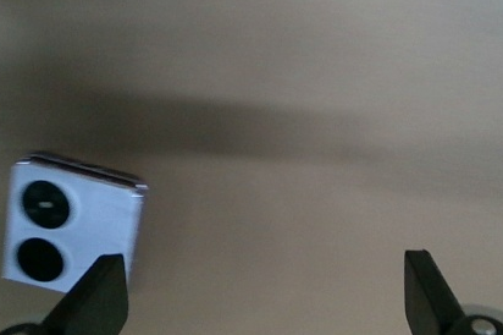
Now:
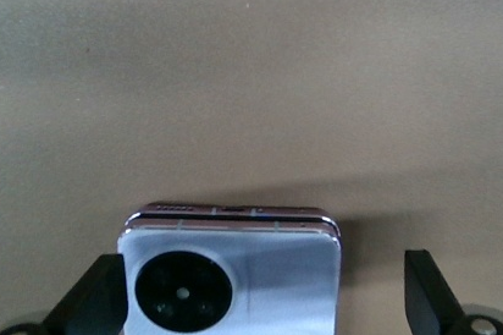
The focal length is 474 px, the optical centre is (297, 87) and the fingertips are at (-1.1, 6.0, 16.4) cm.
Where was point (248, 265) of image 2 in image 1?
[85, 199]
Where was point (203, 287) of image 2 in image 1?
[57, 204]
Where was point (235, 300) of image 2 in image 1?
[74, 216]
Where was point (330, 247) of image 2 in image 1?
[132, 199]
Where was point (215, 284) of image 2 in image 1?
[64, 204]
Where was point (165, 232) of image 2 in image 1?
[42, 169]
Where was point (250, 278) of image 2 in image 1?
[85, 206]
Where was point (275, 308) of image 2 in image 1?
[95, 225]
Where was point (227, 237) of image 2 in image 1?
[78, 180]
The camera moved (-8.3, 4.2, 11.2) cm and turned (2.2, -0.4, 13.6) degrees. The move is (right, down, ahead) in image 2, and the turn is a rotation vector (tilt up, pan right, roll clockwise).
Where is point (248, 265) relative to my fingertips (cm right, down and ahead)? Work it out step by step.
Same point in image 1: (85, 199)
Lens distortion: small
Corrected for the turn = (85, 199) rotated by (-2.2, 0.4, -13.6) degrees = (121, 265)
Shift in x = 121 − 248 = -127 px
Pixels from centre = 121 − 297 = -176 px
Depth = (focal length × move right − pixels from centre × move ahead) ÷ shift = (474 × (-8.3) − (-176) × 11.2) ÷ (-127) = (-3934.2 − (-1971.2)) ÷ (-127) = -1963 ÷ (-127) = 15.5 cm
Right of the camera = (x − centre x) × depth ÷ focal length = (248 − 297) × 15.5 ÷ 474 = -1.6 cm
Down from the camera = (y − centre y) × depth ÷ focal length = (265 − 87) × 15.5 ÷ 474 = 5.8 cm
From the fingertips = (right, down, depth) − fingertips = (-1.6, 5.8, 15.5) − (-1.1, 6.0, 16.4) = (-0.5, -0.2, -0.9) cm
Would closing now pinch that exact spot? yes
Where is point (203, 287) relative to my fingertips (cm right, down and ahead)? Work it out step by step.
Same point in image 1: (57, 204)
Lens distortion: small
Corrected for the turn = (57, 204) rotated by (-2.2, 0.4, -13.6) degrees = (95, 276)
Shift in x = 95 − 203 = -108 px
Pixels from centre = 95 − 297 = -202 px
Depth = (focal length × move right − pixels from centre × move ahead) ÷ shift = (474 × (-8.3) − (-202) × 11.2) ÷ (-108) = (-3934.2 − (-2262.4)) ÷ (-108) = -1671.8 ÷ (-108) = 15.5 cm
Right of the camera = (x − centre x) × depth ÷ focal length = (203 − 297) × 15.5 ÷ 474 = -3.1 cm
Down from the camera = (y − centre y) × depth ÷ focal length = (287 − 87) × 15.5 ÷ 474 = 6.5 cm
From the fingertips = (right, down, depth) − fingertips = (-3.1, 6.5, 15.5) − (-1.1, 6.0, 16.4) = (-2.0, 0.5, -0.9) cm
Would closing now pinch that exact spot? maybe
